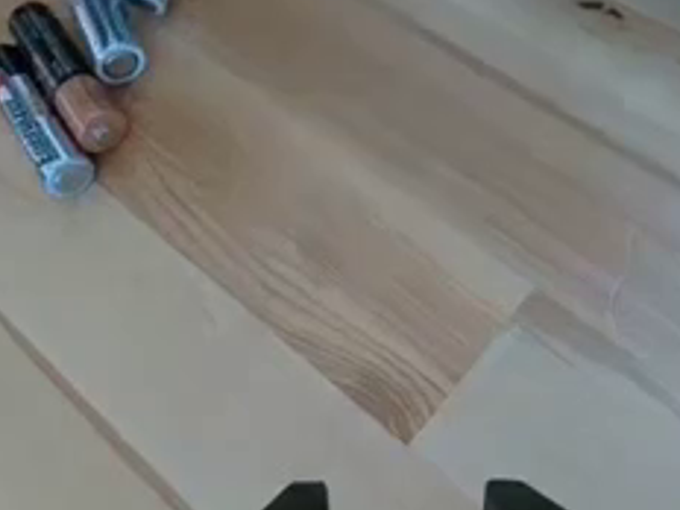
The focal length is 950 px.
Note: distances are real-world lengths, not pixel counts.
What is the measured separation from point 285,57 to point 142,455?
10.6 centimetres

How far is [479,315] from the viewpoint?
0.675 ft

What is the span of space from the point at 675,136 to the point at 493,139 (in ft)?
0.126

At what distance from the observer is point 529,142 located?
0.705 feet

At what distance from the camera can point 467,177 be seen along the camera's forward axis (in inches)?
8.56

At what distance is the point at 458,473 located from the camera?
196 millimetres

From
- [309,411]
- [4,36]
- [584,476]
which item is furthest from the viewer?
[4,36]

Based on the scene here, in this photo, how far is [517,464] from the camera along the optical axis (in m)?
0.193

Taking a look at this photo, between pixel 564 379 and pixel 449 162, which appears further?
pixel 449 162

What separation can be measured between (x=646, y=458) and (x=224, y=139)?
5.04 inches

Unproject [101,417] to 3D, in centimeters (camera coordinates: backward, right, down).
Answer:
(-23.1, -6.0, 4.1)

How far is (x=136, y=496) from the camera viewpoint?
221mm

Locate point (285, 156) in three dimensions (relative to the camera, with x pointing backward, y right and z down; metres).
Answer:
(-0.236, -0.013, -0.023)

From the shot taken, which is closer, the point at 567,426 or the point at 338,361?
the point at 567,426

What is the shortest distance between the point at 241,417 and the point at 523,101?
9.6 centimetres

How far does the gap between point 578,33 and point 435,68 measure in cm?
3.3

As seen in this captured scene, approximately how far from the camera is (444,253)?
213 mm

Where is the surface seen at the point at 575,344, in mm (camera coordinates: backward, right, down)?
(-196, 49, 19)

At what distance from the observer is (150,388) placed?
22.9cm

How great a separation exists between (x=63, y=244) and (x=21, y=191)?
23 mm

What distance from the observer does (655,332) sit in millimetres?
192

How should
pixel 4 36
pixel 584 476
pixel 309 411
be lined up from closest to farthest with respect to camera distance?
pixel 584 476 → pixel 309 411 → pixel 4 36

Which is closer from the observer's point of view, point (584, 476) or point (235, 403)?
point (584, 476)
